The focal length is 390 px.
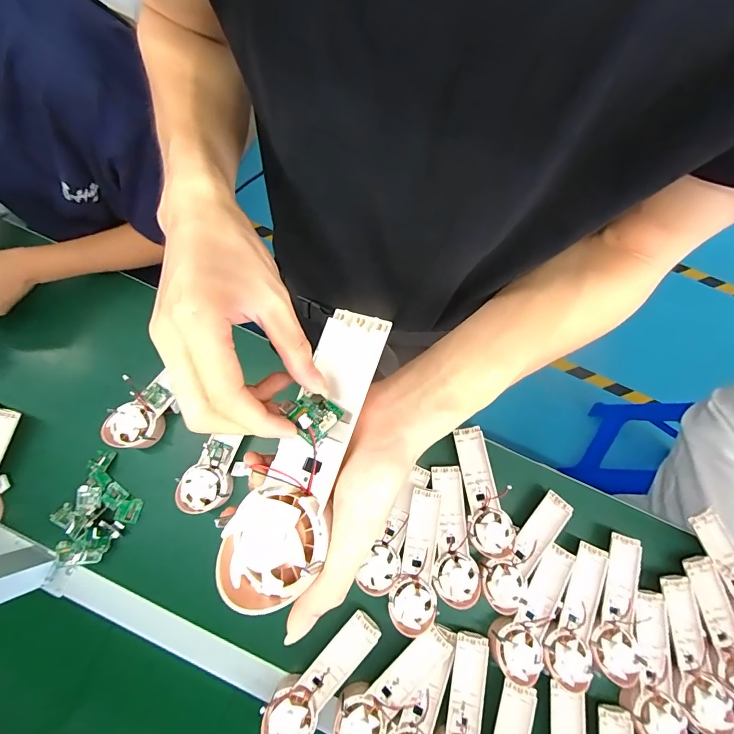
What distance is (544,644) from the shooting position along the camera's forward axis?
0.512 m

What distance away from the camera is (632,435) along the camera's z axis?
1.196m

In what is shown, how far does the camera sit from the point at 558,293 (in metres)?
0.280

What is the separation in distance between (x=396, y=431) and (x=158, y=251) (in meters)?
0.583

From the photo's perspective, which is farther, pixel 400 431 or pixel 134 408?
pixel 134 408

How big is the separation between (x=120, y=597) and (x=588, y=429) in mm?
1387

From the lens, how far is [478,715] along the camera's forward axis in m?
0.495

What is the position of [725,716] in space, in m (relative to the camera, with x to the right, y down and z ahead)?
(0.452, 0.440, 0.488)

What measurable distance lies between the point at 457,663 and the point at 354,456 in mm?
457

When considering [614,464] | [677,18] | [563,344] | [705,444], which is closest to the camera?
[677,18]

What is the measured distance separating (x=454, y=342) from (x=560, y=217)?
98 millimetres

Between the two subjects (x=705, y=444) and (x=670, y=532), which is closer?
(x=670, y=532)

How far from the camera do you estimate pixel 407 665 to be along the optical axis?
503 millimetres

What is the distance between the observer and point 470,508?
55.1 centimetres

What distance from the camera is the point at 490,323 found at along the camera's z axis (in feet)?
0.904

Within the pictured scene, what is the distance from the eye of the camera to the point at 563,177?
20.0 cm

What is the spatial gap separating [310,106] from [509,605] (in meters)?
0.589

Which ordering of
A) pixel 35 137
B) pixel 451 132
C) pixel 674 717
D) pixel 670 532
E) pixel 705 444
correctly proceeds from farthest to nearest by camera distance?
pixel 705 444
pixel 670 532
pixel 674 717
pixel 35 137
pixel 451 132

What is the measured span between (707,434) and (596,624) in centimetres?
50.4

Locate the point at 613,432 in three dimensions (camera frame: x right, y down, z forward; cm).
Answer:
(79.6, 21.1, 125.2)

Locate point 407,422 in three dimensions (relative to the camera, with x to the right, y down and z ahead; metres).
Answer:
(0.024, 0.033, 0.230)

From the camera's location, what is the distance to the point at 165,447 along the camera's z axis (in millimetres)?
598

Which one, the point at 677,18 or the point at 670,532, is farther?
the point at 670,532
